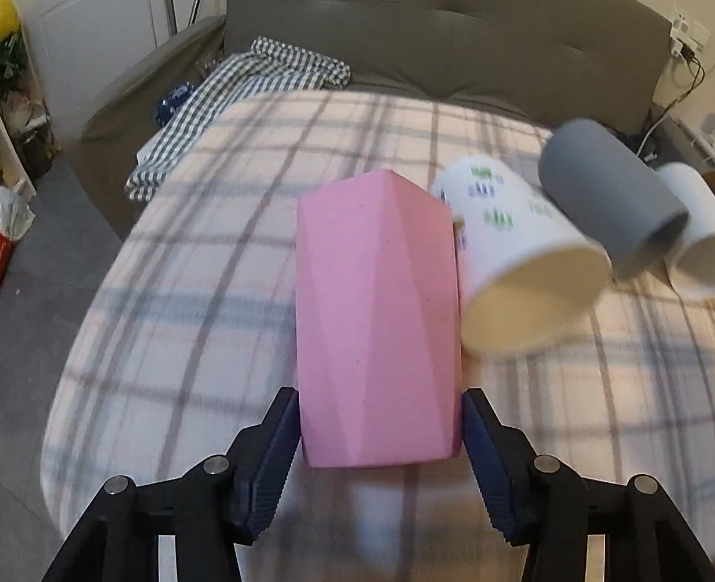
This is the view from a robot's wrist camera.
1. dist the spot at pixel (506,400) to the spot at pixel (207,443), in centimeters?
13.0 centimeters.
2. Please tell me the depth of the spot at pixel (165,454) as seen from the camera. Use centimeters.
12.1 centimeters.
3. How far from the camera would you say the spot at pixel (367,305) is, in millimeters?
103 millimeters.
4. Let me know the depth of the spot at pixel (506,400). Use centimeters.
14.3 centimeters.
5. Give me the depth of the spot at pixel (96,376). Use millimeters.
137 millimeters.
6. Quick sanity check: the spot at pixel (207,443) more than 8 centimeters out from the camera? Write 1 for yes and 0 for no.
1
